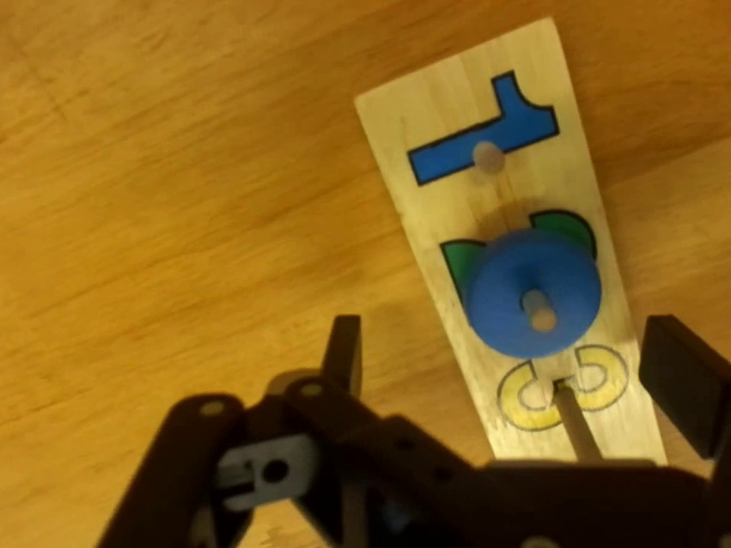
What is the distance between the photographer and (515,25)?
0.146 m

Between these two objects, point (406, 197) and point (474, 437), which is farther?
point (474, 437)

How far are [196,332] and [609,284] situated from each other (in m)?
0.134

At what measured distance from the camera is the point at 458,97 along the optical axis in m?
0.153

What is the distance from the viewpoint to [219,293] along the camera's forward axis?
182mm

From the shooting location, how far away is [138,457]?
8.23 inches

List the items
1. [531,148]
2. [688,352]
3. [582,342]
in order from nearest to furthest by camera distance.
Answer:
[688,352], [531,148], [582,342]

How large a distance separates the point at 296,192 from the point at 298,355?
0.056 metres

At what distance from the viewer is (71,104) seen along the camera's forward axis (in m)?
0.162

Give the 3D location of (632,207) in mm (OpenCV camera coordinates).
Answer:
(80, -20, 163)

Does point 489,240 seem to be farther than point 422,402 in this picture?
No

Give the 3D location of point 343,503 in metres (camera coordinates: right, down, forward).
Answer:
(-0.004, 0.040, 0.097)

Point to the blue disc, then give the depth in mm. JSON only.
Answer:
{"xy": [500, 293], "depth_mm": 160}

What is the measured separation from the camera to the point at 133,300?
185 mm

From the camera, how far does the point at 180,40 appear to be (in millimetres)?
154

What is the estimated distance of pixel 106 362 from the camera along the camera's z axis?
194 mm

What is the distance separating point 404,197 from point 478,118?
31 mm

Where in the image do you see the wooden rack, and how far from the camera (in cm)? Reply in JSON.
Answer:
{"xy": [451, 91], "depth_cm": 15.2}

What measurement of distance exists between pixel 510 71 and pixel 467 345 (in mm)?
85
